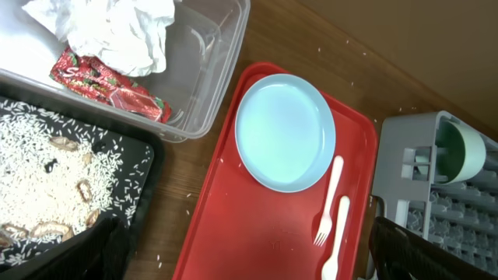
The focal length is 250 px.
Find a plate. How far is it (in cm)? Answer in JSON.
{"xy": [284, 119], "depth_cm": 41.0}
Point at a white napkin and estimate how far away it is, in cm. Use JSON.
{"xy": [111, 29], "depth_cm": 28.1}
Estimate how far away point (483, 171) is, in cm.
49.4
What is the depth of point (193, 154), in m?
0.350
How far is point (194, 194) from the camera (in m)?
0.346
